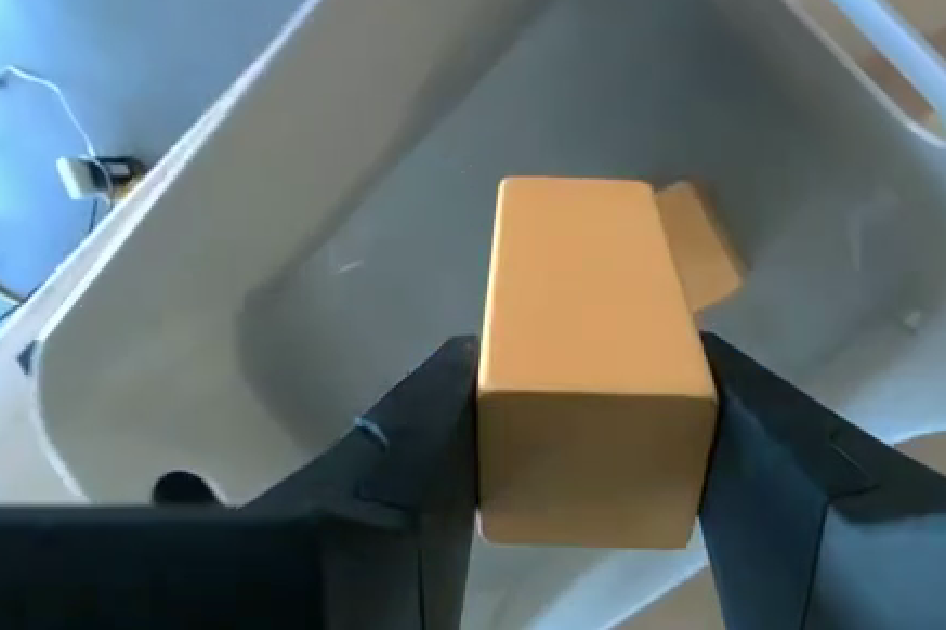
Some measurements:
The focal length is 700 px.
Q1. In the real world, how wide is the block near (596, 388), in centimeters? Tell me briefly.
A1. 2.9 cm wide.

